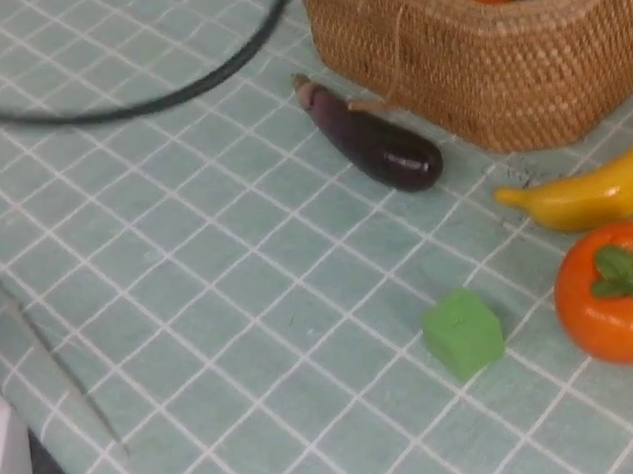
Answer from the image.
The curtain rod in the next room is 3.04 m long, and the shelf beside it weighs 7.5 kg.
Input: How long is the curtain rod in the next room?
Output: The curtain rod is 3.04 m long.
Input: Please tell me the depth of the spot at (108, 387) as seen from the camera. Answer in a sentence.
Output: From the lens, the spot at (108, 387) is about 58 cm away.
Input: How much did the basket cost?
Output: The photo can't tell me that.
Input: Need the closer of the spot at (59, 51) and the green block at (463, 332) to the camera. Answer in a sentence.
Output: Of the two, the spot at (59, 51) and the green block at (463, 332), the one nearest the camera is the green block at (463, 332).
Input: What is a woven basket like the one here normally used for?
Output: It is normally used for holding or carrying things such as fruit and vegetables.
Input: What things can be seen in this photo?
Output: There is a woven basket, an eggplant, a yellow banana-like item, an orange persimmon-like fruit, a green block and a dark cable on a tiled-pattern surface.
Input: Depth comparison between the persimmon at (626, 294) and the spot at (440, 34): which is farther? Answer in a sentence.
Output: Of the two, the persimmon at (626, 294) and the spot at (440, 34), the farther is the spot at (440, 34).
